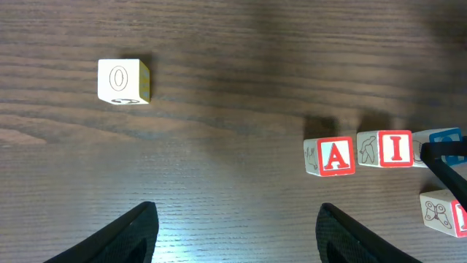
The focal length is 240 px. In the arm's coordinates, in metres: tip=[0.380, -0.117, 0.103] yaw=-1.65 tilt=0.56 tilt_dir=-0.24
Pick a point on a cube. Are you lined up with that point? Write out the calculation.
Cube: at (336, 156)
Going straight down, the gripper lands at: (221, 182)
Gap right in the picture ≈ 0.087 m
Gap up in the picture ≈ 0.024 m
Picture right, in the arm's axes = (cos(yaw), sin(yaw)) = (cos(-1.65), sin(-1.65)) = (-0.079, -0.997)
Picture up, in the arm's axes = (-sin(yaw), cos(yaw)) = (0.997, -0.079)
Move = gap right * picture right + gap up * picture up = 0.087 * (-0.079, -0.997) + 0.024 * (0.997, -0.079) = (0.017, -0.089) m
Goal = tip + move = (0.380, -0.117) + (0.017, -0.089) = (0.397, -0.206) m
Distance to move = sqrt(0.017^2 + (-0.089)^2) = 0.091 m
Lined up (within 0.02 m)? 0.091 >= 0.02, so no
